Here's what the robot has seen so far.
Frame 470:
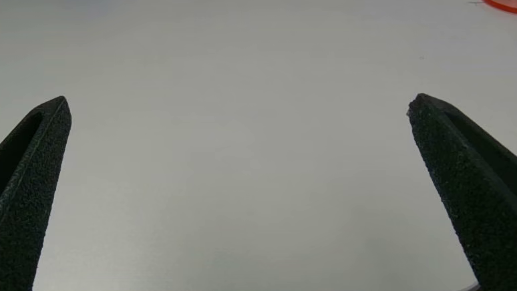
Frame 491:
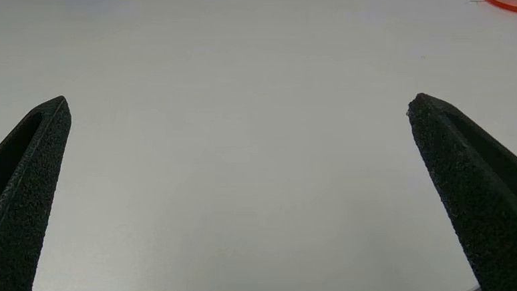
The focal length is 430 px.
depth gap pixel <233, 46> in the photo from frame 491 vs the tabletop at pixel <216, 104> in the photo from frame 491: 6.1cm.
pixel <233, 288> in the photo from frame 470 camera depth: 22.9cm.
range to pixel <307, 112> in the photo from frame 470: 33.3cm.
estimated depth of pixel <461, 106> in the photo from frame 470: 34.6cm.
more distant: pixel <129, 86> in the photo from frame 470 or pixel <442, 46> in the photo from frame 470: Pixel <442, 46> in the photo from frame 470.
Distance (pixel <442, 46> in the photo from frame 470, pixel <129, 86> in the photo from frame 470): 28.5cm.
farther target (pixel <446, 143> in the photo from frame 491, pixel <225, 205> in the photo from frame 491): Pixel <225, 205> in the photo from frame 491.
